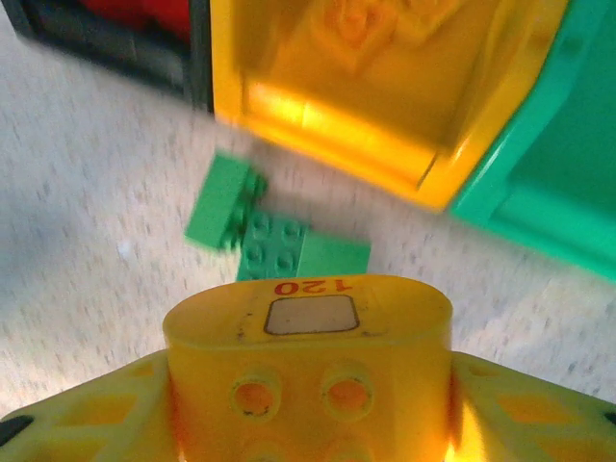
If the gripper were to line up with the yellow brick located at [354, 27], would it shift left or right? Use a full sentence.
From the hand's current position, the yellow brick located at [354, 27] is to the right.
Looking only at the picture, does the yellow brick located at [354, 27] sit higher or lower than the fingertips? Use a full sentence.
In the picture, the yellow brick located at [354, 27] appears higher than the fingertips.
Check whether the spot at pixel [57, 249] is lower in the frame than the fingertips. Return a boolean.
False.
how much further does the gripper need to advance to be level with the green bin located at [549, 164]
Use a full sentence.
The axial distance from the jaws to the green bin located at [549, 164] is 122 mm.
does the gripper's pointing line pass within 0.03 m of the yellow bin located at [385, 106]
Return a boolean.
False
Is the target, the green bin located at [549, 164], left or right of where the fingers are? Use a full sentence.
For alignment with the green bin located at [549, 164], the direction of travel is right.
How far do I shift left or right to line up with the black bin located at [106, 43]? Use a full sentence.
Seen from the wrist camera, the black bin located at [106, 43] is offset from the fingertips by 103 mm left.
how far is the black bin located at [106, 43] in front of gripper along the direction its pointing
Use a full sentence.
The remaining forward travel before the fingers are even with the black bin located at [106, 43] is 139 mm.
